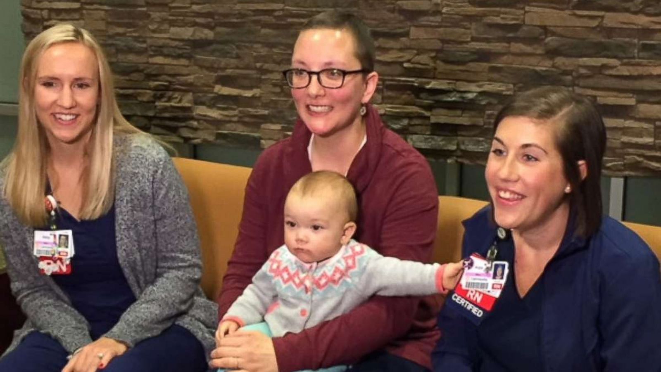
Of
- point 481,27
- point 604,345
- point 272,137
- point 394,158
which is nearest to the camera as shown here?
point 604,345

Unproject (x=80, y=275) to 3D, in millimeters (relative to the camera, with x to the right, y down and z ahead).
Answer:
(-803, 288, 2785)

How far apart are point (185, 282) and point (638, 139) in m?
1.51

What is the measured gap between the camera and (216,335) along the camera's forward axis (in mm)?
2350

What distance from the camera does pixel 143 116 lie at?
12.4 ft

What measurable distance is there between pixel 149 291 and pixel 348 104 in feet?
2.98

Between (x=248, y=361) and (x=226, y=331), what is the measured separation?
13cm

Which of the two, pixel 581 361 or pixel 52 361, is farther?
pixel 52 361

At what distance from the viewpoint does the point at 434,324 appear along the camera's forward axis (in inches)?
99.7

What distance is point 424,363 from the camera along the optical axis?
2.42 meters

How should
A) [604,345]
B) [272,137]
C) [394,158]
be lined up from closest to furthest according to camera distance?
[604,345] → [394,158] → [272,137]

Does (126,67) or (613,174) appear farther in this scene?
(126,67)

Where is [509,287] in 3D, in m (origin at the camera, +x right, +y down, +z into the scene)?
(0.44, 0.25, 2.14)

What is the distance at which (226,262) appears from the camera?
3209 mm

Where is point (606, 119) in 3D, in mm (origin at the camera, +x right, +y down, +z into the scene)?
(890, -213, 2791)

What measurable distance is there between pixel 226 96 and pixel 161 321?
45.0 inches

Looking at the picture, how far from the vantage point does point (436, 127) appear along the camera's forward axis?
10.1 feet

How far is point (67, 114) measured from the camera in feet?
8.79

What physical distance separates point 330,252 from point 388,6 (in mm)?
1174

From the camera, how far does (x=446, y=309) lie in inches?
90.4

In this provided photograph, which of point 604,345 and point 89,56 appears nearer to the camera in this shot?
point 604,345

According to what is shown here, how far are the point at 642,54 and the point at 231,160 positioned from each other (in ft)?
5.84

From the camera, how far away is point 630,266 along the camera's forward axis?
197cm
